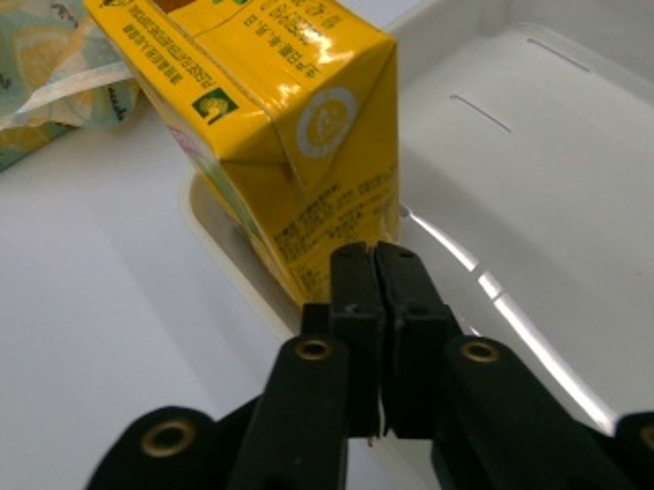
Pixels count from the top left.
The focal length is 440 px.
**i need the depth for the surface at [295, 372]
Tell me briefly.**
0.065 m.

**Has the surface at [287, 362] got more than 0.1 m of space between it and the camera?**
No.

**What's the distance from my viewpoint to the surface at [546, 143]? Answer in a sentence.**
I'd say 0.195 m.

